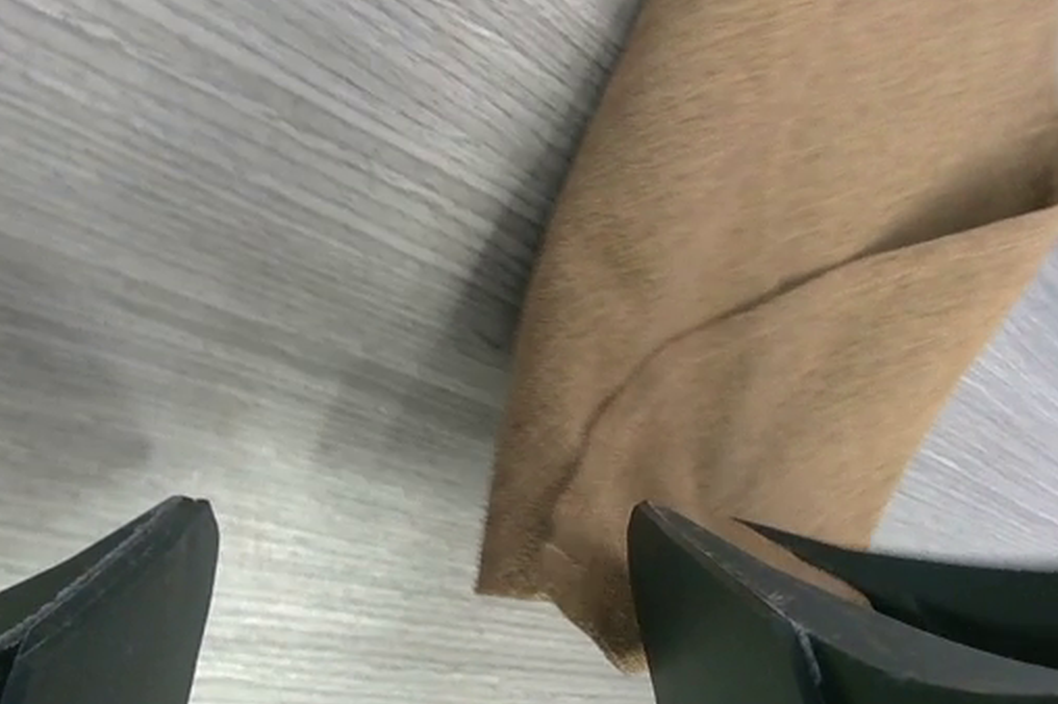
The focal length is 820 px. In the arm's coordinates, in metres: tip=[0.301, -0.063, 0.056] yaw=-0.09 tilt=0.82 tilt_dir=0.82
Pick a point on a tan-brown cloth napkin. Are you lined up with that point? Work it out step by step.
Tan-brown cloth napkin: at (827, 173)
Going straight down, the gripper lands at: (316, 462)
Offset right in the picture: about 0.172 m
Offset up in the picture: about 0.067 m
Picture right, in the arm's axes = (cos(yaw), sin(yaw)) = (cos(-0.09), sin(-0.09)) = (0.996, -0.090)
Picture up, in the arm's axes = (-sin(yaw), cos(yaw)) = (0.090, 0.996)
Move = offset right * picture right + offset up * picture up = 0.172 * (0.996, -0.090) + 0.067 * (0.090, 0.996) = (0.177, 0.051) m
Goal = tip + move = (0.301, -0.063) + (0.177, 0.051) = (0.478, -0.012) m
Distance to move = sqrt(0.177^2 + 0.051^2) = 0.184 m
Lined up (within 0.02 m)? 0.184 >= 0.02, so no
